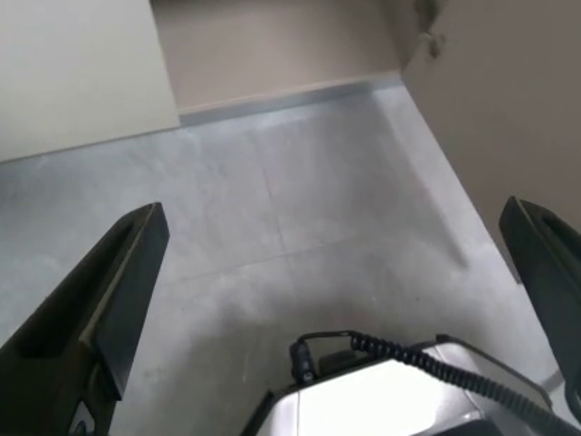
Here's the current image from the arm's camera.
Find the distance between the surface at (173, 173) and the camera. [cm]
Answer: Around 79.9 centimetres.
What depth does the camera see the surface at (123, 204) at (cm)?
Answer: Roughly 77.3 centimetres.
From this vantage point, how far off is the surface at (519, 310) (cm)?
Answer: About 83.6 centimetres from the camera.
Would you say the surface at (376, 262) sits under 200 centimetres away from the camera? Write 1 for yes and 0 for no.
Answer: 1
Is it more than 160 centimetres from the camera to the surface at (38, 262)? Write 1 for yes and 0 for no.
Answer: 0
